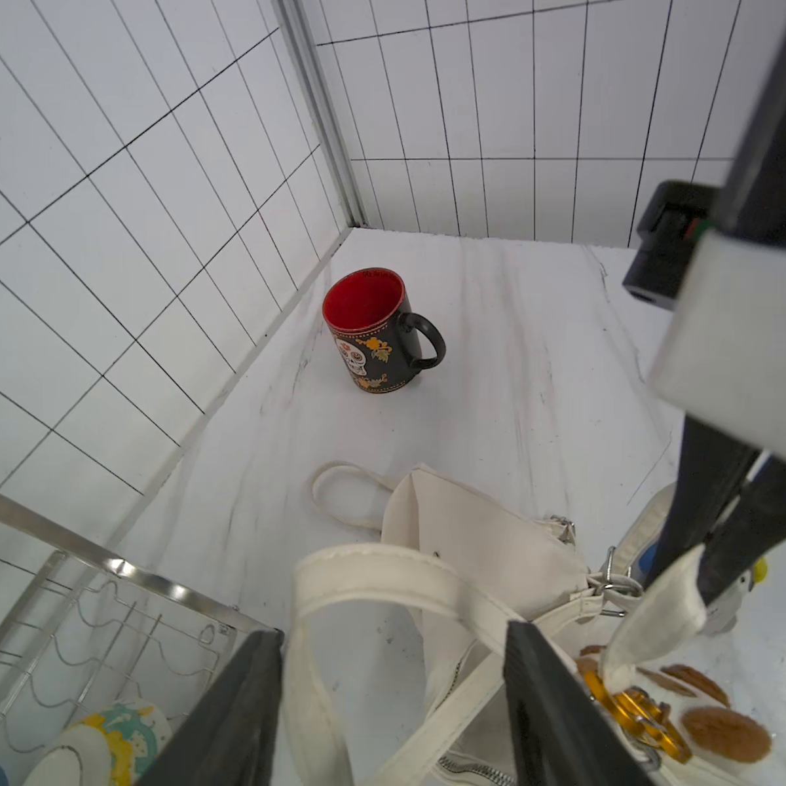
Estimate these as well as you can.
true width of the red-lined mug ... 9.1 centimetres
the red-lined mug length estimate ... 14.5 centimetres
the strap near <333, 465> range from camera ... 51.6 centimetres
